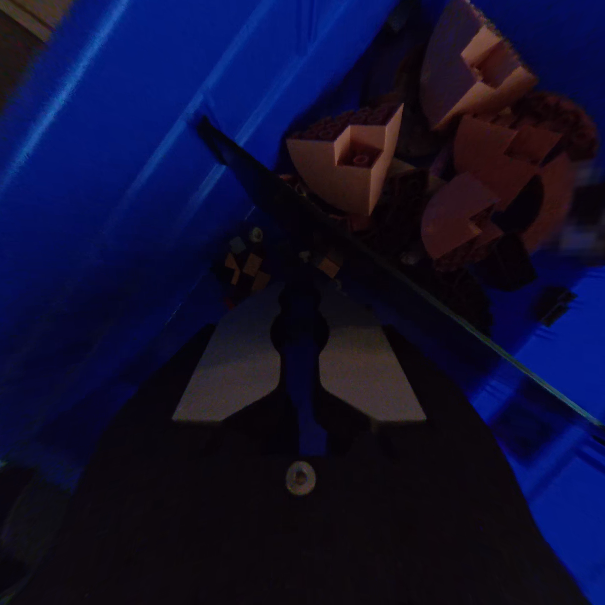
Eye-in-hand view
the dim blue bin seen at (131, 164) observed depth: 2.5 inches
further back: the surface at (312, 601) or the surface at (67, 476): The surface at (67, 476)
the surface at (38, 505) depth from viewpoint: 9.2 inches
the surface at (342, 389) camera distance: 2.8 inches
